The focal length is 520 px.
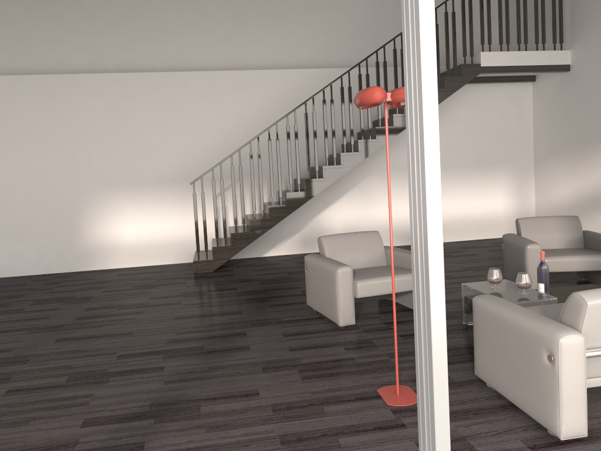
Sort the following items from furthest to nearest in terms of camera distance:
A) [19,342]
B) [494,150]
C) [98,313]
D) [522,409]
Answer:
1. [494,150]
2. [98,313]
3. [19,342]
4. [522,409]

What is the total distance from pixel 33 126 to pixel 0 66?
1664mm

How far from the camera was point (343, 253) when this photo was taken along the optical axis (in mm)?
5035

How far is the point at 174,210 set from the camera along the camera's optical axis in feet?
26.9

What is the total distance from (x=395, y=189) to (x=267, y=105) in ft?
8.38

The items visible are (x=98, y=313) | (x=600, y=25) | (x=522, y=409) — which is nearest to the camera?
(x=522, y=409)

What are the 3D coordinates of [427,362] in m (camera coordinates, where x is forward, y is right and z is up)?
(1.84, 0.45, -0.55)

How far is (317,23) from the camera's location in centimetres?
941

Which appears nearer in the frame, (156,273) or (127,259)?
(156,273)

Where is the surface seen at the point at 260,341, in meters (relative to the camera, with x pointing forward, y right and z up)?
(4.21, -0.32, -1.10)

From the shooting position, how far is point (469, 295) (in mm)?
4352

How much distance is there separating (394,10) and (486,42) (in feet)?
6.26

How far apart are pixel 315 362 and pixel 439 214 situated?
7.32 feet

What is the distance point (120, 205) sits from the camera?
26.5ft

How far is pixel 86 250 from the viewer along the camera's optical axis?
8.02 m

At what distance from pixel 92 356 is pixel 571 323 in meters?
3.37

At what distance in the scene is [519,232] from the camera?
567 cm

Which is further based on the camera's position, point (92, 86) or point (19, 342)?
point (92, 86)

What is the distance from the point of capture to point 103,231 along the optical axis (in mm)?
8043

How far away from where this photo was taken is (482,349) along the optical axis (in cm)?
309

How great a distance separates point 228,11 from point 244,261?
442 centimetres

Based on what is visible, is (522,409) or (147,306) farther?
(147,306)

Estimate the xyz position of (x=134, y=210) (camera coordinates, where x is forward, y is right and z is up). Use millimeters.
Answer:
(8106, -2584, -80)
